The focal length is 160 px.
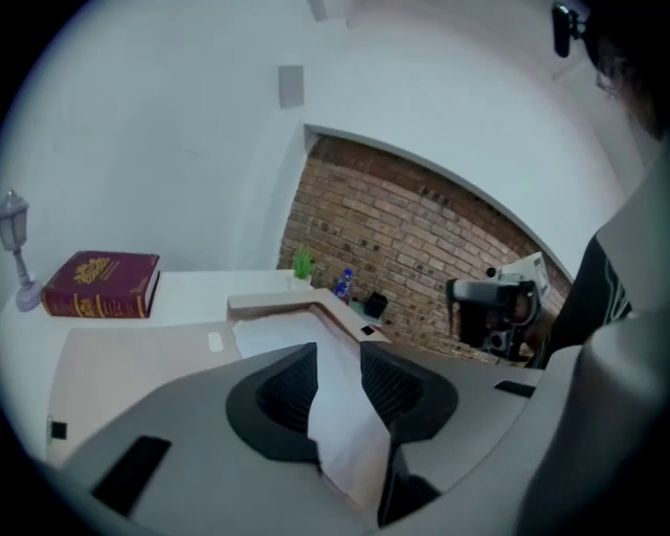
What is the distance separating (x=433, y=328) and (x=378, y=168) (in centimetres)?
105.4

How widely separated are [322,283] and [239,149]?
0.847 meters

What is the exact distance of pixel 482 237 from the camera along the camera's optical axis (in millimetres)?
738

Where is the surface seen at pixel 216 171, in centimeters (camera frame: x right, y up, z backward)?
(-48.9, 39.0, -49.7)

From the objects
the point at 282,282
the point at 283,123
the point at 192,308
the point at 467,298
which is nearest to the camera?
the point at 467,298

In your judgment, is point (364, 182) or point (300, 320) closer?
point (300, 320)

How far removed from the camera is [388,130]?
600 millimetres

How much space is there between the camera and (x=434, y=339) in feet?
3.070

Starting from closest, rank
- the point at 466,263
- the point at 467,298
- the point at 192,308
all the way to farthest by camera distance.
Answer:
the point at 467,298, the point at 192,308, the point at 466,263

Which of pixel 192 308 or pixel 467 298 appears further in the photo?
pixel 192 308

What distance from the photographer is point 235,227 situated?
71.8 cm

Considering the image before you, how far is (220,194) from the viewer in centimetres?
56.9

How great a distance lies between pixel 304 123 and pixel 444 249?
1.043 m

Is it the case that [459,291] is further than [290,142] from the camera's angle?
No

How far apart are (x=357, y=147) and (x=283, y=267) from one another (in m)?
0.869

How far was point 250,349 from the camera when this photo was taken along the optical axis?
0.707 feet

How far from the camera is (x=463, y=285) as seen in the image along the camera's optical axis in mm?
147

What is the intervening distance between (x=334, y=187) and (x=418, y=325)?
1.002m

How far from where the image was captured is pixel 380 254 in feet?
2.906

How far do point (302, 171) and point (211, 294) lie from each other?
852 millimetres

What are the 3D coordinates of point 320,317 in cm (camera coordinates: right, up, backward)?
(-3.2, -11.0, -32.8)

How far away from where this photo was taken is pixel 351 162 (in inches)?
31.33

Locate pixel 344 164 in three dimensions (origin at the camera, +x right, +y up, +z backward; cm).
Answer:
(5.1, 57.5, -80.6)
